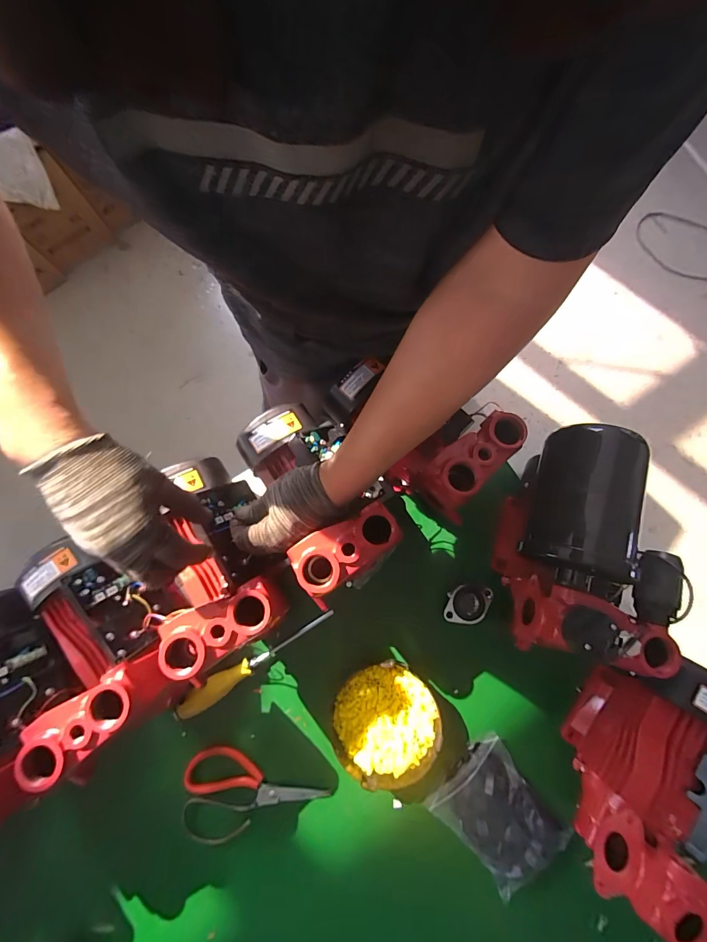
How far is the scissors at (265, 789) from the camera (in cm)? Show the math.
Opposite edges: (202, 845), (326, 789)
Real size across the line of sight ≈ 18.3 cm
Apparent size = √((326 - 202)² + (845 - 789)²) = 136 px
Focal length ≈ 360 px
Distance from the camera = focal length · real size / apparent size = 360 · 18.3 / 136 = 48.4 cm
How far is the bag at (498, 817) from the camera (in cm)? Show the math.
Opposite edges: (458, 768), (544, 871)
Real size across the line of sight ≈ 17.1 cm
Apparent size = √((544 - 458)² + (871 - 768)²) = 134 px
Distance from the camera = focal length · real size / apparent size = 360 · 17.1 / 134 = 45.9 cm
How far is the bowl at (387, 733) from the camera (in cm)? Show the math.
Opposite edges: (389, 659), (389, 790)
Real size across the line of sight ≈ 18.0 cm
Apparent size = 790 - 659 = 131 px
Distance from the camera = focal length · real size / apparent size = 360 · 18.0 / 131 = 49.5 cm
